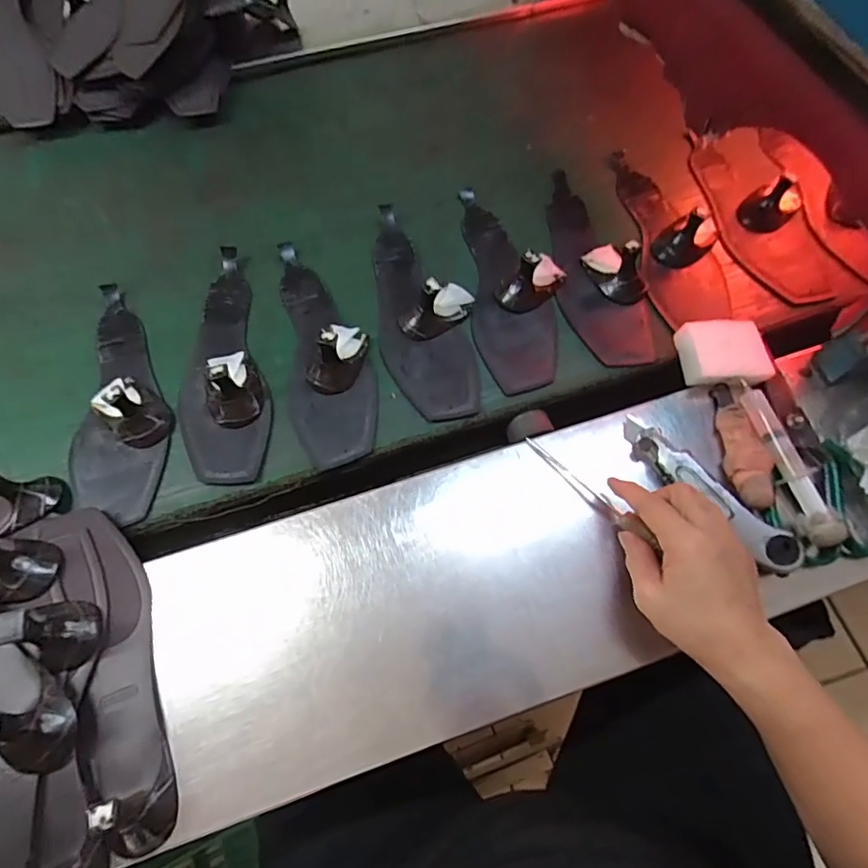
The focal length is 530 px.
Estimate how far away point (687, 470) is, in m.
0.41
